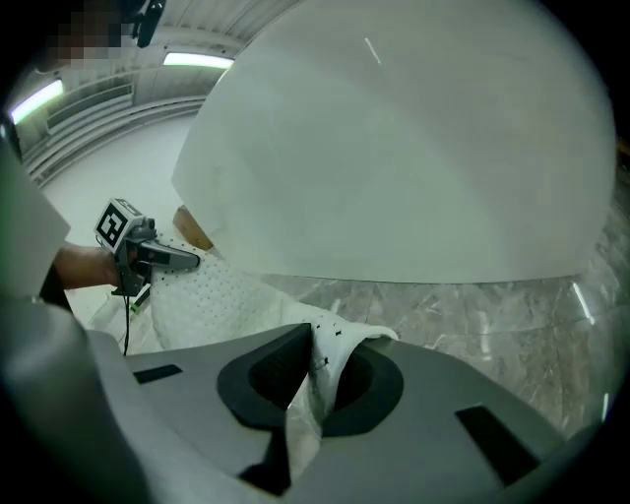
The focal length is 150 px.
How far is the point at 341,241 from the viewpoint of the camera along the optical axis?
0.330 m

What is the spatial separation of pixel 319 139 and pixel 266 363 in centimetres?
28.2

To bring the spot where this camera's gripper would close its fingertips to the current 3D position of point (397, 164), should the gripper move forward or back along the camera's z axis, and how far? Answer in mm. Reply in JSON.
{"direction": "forward", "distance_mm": 80}

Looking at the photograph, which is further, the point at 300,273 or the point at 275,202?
the point at 300,273

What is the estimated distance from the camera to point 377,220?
0.260m

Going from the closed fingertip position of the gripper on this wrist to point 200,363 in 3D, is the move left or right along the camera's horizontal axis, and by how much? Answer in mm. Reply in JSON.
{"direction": "left", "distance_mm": 43}

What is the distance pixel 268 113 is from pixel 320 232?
26.4 cm

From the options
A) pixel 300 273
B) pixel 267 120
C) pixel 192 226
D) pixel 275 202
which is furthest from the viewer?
pixel 192 226

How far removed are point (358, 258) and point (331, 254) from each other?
0.069 meters

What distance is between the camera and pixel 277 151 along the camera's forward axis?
9.95 inches

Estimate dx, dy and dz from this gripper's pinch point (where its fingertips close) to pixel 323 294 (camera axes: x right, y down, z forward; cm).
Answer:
(3.2, 6.9, 28.6)

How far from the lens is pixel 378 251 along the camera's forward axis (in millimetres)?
299

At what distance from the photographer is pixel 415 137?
150mm

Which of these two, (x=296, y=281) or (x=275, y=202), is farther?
(x=296, y=281)

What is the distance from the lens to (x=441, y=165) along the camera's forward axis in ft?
0.509

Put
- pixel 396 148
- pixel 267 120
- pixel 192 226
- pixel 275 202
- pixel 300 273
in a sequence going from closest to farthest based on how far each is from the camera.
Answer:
1. pixel 396 148
2. pixel 267 120
3. pixel 275 202
4. pixel 300 273
5. pixel 192 226

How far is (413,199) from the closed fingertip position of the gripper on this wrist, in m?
0.236

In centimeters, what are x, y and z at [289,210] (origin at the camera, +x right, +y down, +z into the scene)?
(-5.6, -9.2, 33.6)

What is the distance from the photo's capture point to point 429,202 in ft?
0.643

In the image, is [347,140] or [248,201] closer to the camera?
[347,140]

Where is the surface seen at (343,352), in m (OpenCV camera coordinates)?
(0.016, 0.058, 0.074)

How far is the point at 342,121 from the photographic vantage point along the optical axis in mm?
179

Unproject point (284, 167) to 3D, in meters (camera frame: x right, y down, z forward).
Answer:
(-0.057, -0.163, 0.271)

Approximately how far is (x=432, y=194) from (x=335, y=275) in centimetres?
29.8

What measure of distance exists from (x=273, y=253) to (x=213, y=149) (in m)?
0.353

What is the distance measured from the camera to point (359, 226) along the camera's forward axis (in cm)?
28.5

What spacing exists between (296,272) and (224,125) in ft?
1.481
